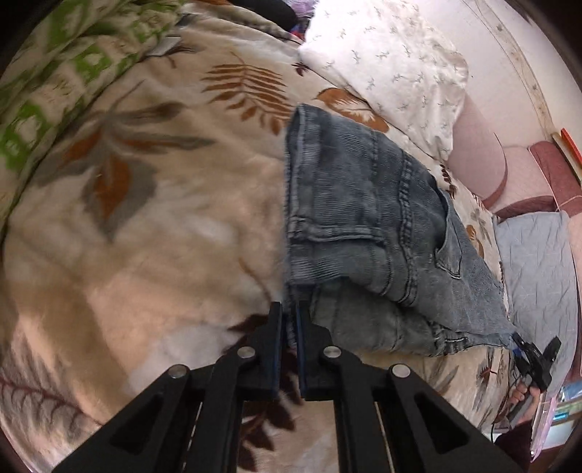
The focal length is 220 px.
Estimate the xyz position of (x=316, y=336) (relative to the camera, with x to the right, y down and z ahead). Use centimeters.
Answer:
(1.2, 3.7, 8.9)

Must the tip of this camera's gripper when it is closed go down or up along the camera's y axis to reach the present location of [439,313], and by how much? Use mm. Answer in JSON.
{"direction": "down", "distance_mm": 20}

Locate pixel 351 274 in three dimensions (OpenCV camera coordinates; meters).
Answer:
(0.038, 0.014, 0.128)

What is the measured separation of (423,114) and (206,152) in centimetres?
40.5

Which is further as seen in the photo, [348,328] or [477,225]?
[477,225]

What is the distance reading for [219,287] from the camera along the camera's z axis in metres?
0.116

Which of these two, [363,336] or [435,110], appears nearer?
[363,336]

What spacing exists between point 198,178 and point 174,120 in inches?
2.45

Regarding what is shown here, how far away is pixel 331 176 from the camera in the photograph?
0.461 ft

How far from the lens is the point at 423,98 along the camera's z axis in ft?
0.920

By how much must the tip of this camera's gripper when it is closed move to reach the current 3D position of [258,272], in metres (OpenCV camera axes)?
(-0.017, -0.021, 0.002)

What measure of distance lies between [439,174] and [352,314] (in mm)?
417

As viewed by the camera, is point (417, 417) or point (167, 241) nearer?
point (417, 417)

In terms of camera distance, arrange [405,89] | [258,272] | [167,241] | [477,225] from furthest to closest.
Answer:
[477,225] → [405,89] → [258,272] → [167,241]

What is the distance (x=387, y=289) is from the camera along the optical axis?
13.5 centimetres

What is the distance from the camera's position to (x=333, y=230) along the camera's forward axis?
131 millimetres

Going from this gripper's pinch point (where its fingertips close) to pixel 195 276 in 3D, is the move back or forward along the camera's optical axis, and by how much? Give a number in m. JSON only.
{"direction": "back", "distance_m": 0.019}

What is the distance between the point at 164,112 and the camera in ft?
0.446

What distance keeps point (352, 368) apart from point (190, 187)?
0.131 metres

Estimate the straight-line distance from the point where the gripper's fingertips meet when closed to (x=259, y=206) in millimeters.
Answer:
69

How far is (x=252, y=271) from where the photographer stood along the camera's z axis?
13.1 centimetres

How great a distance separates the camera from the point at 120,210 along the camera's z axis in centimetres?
10.1

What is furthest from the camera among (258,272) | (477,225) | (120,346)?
(477,225)

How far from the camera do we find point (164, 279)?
0.102 metres

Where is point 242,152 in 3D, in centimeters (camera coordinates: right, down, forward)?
(-3.4, -7.4, 15.5)

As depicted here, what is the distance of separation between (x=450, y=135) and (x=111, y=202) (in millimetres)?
549

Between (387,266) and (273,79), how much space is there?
259 mm
